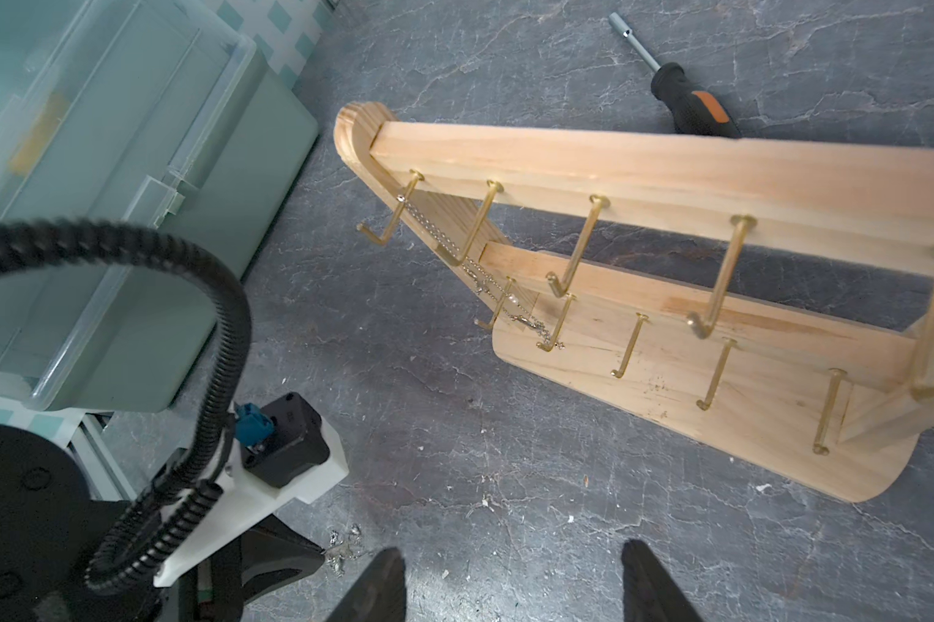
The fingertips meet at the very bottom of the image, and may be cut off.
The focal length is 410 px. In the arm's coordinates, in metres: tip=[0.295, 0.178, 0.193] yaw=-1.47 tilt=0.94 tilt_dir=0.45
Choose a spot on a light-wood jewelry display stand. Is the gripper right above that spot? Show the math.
Light-wood jewelry display stand: pixel (814, 394)
Where the gripper would land: (637, 553)
Offset right in the image ≈ 0.106 m
Offset up in the image ≈ 0.079 m
Image right, in the arm's axes = (cos(yaw), sin(yaw)) = (cos(-1.47), sin(-1.47)) = (0.101, -0.995)
Image up, in the arm's axes = (-sin(yaw), cos(yaw)) = (0.995, 0.101)
Move = offset right × image right + offset up × image up = 0.106 × (0.101, -0.995) + 0.079 × (0.995, 0.101) = (0.089, -0.097) m
New position = tip + move = (0.295, 0.178) + (0.089, -0.097) = (0.384, 0.081) m
Distance to move = √(0.089² + (-0.097)²) = 0.132 m
Lined up (within 0.02 m)? 0.132 ≥ 0.02, so no
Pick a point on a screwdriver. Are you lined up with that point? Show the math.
Screwdriver: pixel (700, 116)
Where the gripper would land: (637, 553)
Offset right in the image ≈ 0.077 m
Offset up in the image ≈ 0.260 m
Image right, in the arm's axes = (cos(yaw), sin(yaw)) = (cos(-1.47), sin(-1.47)) = (0.101, -0.995)
Image up, in the arm's axes = (-sin(yaw), cos(yaw)) = (0.995, 0.101)
Move = offset right × image right + offset up × image up = 0.077 × (0.101, -0.995) + 0.260 × (0.995, 0.101) = (0.266, -0.050) m
New position = tip + move = (0.295, 0.178) + (0.266, -0.050) = (0.561, 0.128) m
Distance to move = √(0.266² + (-0.050)²) = 0.271 m
Lined up (within 0.02 m)? 0.271 ≥ 0.02, so no
